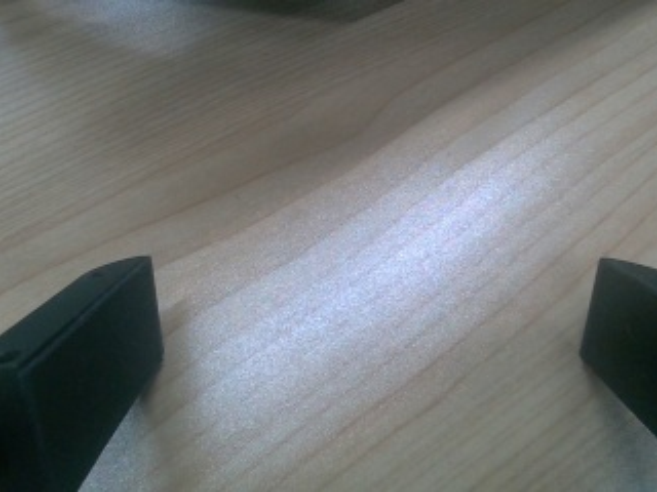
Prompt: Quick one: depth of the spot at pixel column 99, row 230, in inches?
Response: 5.7 inches

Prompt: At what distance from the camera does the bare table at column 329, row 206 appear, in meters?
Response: 0.146 meters

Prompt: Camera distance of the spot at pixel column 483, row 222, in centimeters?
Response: 14.2 centimeters

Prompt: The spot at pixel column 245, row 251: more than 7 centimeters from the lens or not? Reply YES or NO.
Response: YES

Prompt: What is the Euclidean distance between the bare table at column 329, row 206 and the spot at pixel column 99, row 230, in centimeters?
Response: 7.5 centimeters

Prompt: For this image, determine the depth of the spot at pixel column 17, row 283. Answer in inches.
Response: 5.3 inches

